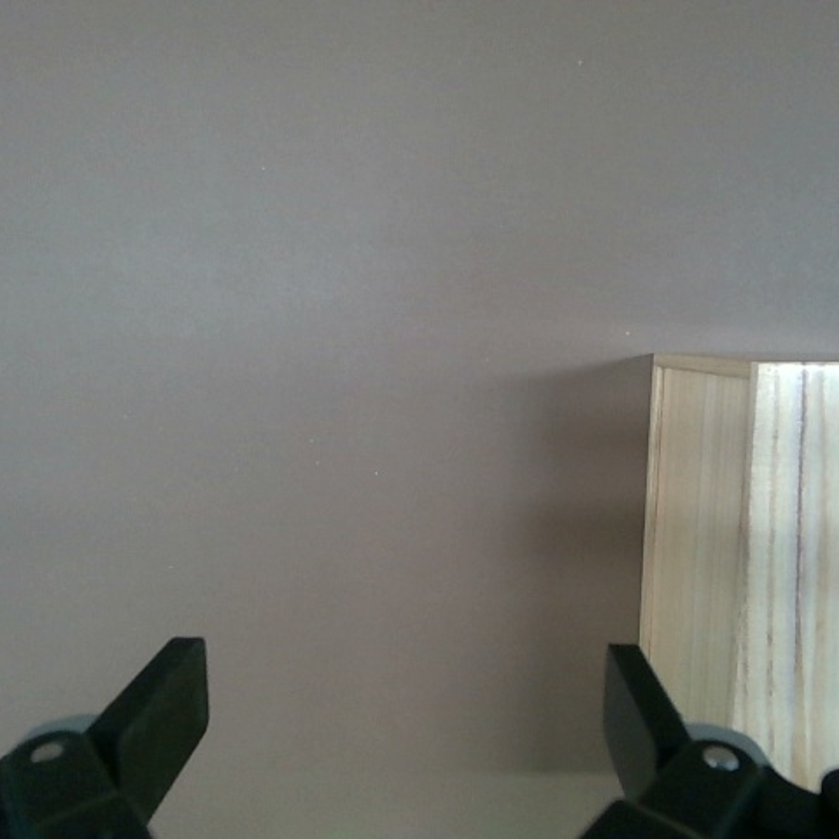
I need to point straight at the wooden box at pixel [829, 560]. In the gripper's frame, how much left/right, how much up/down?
You'd move 9.6 inches right and 1.6 inches down.
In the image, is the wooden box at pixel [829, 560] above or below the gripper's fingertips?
In the image, the wooden box at pixel [829, 560] is above the gripper's fingertips.
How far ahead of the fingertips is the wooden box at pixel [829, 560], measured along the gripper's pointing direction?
Approx. 9.8 inches.
